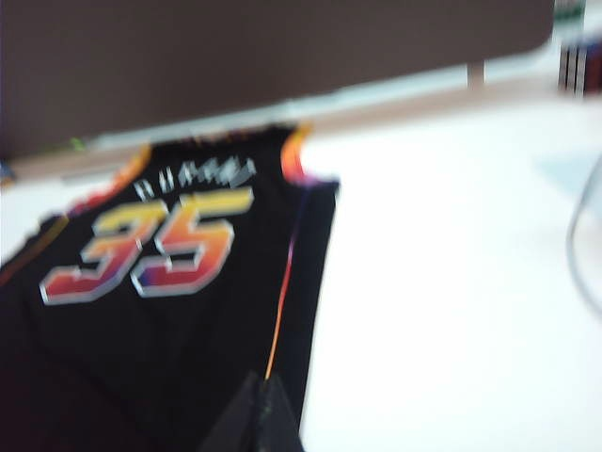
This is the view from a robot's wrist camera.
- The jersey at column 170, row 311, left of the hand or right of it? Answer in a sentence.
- From the hand's current position, the jersey at column 170, row 311 is to the left.
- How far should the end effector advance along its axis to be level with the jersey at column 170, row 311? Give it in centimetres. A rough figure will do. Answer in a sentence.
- Moving straight along its axis, the tool tip reaches the level of the jersey at column 170, row 311 after 22 cm.
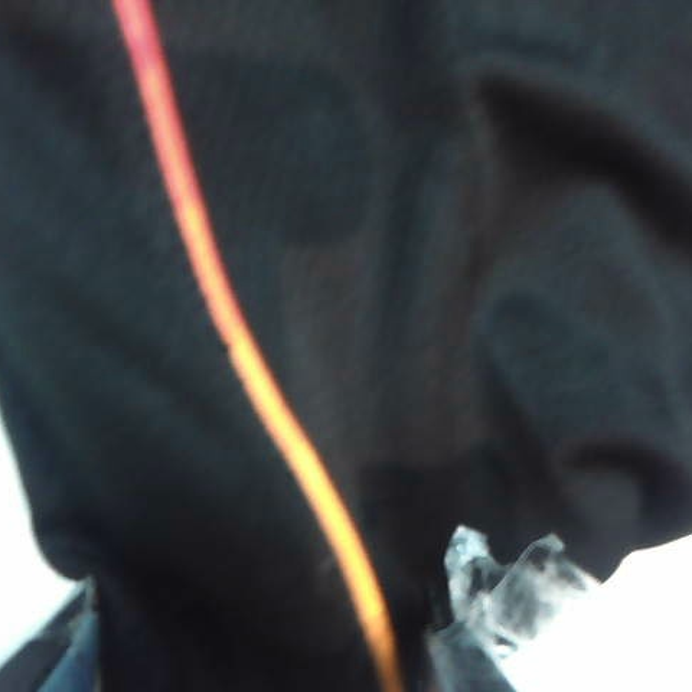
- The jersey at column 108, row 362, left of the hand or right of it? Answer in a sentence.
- From the hand's current position, the jersey at column 108, row 362 is to the left.
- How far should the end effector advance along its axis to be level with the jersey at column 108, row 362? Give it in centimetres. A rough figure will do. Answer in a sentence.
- Moving straight along its axis, the tool tip reaches the level of the jersey at column 108, row 362 after 2 cm.
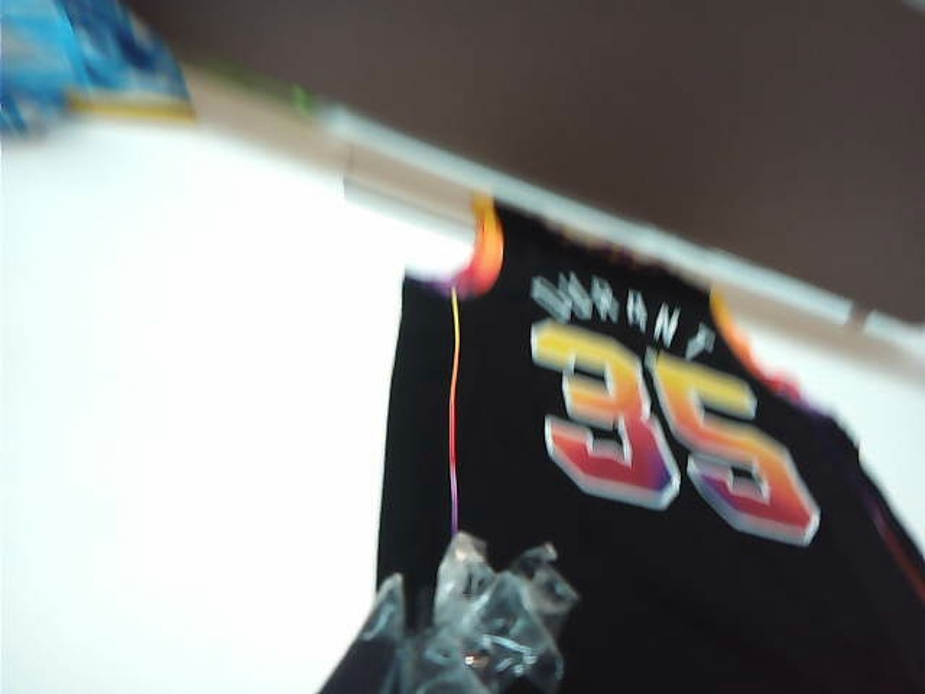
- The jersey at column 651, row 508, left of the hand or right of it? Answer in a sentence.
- From the hand's current position, the jersey at column 651, row 508 is to the right.
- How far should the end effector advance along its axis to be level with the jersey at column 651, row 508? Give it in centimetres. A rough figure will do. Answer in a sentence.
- Moving straight along its axis, the tool tip reaches the level of the jersey at column 651, row 508 after 25 cm.
